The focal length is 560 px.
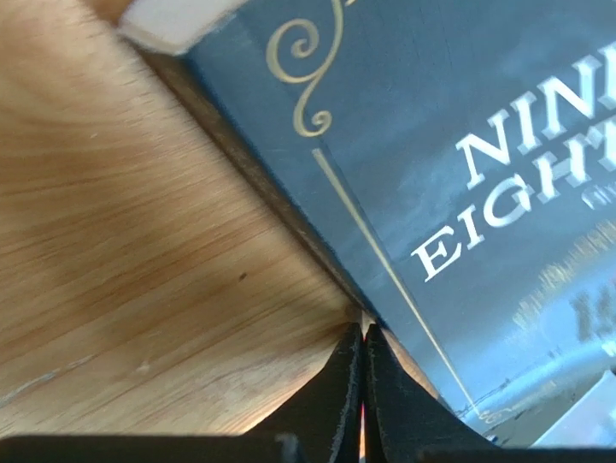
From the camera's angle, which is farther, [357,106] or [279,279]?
[279,279]

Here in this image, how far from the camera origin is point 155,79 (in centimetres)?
8.1

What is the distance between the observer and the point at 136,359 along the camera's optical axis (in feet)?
0.352

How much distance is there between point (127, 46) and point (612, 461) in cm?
7.2

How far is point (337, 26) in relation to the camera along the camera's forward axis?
8.0cm

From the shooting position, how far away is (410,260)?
12.1 cm

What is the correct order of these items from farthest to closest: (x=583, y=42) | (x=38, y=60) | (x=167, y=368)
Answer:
(x=167, y=368) > (x=583, y=42) > (x=38, y=60)

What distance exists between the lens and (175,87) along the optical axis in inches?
3.21

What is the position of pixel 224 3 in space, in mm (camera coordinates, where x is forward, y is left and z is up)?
(73, 10, 29)

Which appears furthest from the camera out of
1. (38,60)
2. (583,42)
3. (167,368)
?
(167,368)

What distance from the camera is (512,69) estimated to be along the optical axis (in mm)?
94

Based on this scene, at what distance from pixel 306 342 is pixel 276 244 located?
36mm

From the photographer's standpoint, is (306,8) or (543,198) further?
(543,198)

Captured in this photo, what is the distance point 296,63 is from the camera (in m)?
0.081

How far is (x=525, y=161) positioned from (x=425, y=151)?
0.080 feet

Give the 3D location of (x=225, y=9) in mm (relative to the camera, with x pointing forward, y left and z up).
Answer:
(73, 10, 28)

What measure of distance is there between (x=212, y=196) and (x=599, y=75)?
0.073 m

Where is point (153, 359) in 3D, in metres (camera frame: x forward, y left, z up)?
(0.110, 0.030, -0.025)

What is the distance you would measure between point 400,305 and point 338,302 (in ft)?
0.052

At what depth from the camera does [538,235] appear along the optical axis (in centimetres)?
12.8

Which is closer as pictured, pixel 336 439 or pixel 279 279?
pixel 336 439

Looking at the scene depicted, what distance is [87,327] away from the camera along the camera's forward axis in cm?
9.7
